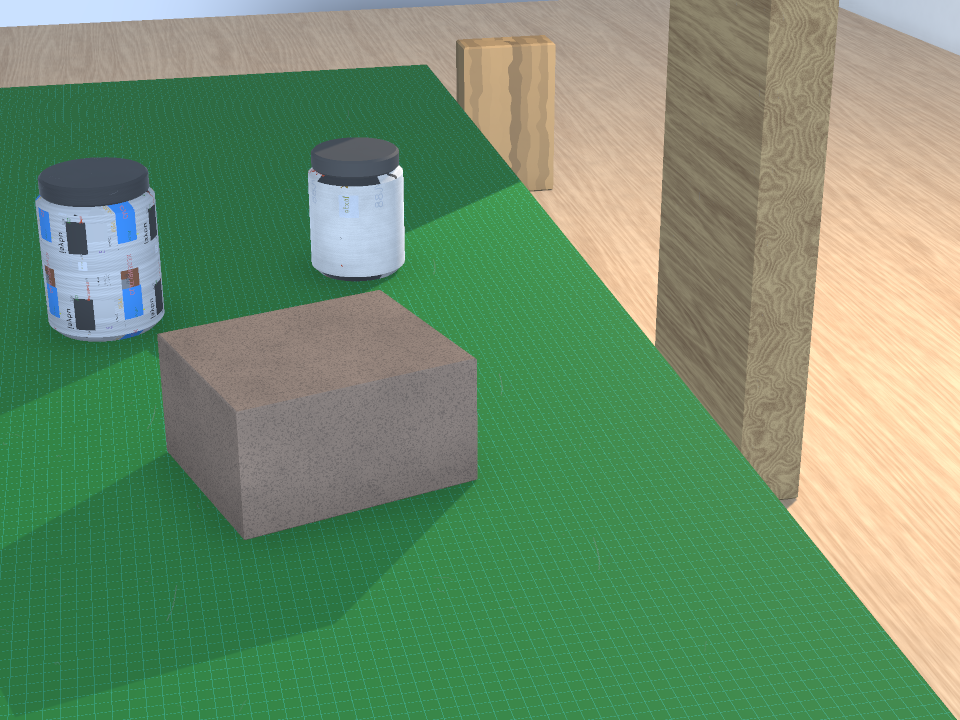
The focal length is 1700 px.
Q: What depth does the camera see the jar at 356,209 at in metres?
A: 1.392 m
Q: How much distance separates the camera from pixel 591,278 in metres?
A: 1.429 m
Q: Report the depth value at the box at 318,410. [metres]
A: 1.017 m
Q: Depth-wise, how much farther is pixel 450,332 than pixel 211,441 in metres?
A: 0.280 m
Q: camera distance: pixel 214,397 less than pixel 35,247?
A: yep
Q: Looking at this photo, what's the depth of pixel 12,685 in metres?
A: 0.885 m
Q: Find the depth of pixel 191,382. [metres]
A: 1.054 m
